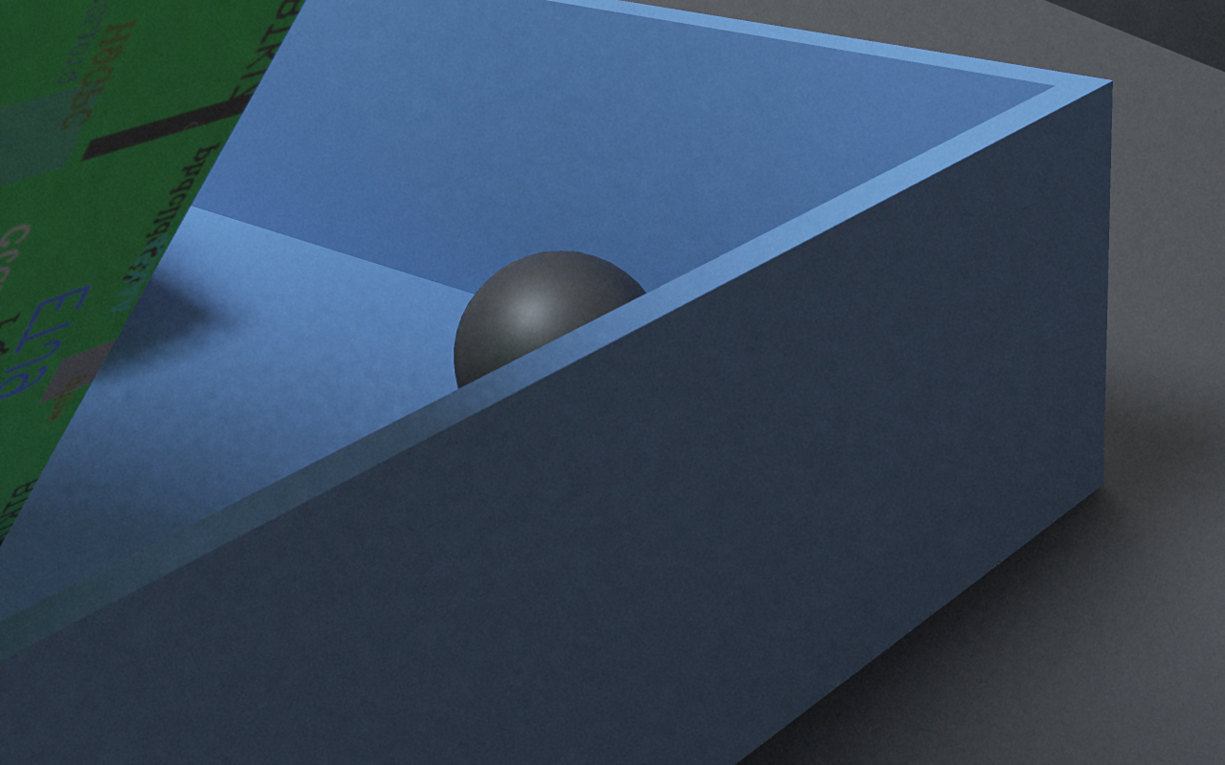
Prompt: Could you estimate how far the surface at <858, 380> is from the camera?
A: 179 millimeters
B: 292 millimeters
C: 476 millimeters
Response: B

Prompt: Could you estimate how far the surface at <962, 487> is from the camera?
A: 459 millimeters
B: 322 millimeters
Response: B

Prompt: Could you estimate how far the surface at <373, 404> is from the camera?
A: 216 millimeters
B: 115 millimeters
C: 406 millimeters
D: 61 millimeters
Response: C

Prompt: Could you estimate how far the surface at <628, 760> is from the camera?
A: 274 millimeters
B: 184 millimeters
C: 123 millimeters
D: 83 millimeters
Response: A

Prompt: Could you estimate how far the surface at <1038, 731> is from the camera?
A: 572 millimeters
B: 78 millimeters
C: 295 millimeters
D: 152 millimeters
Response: C

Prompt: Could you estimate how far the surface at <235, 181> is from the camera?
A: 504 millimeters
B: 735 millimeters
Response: A

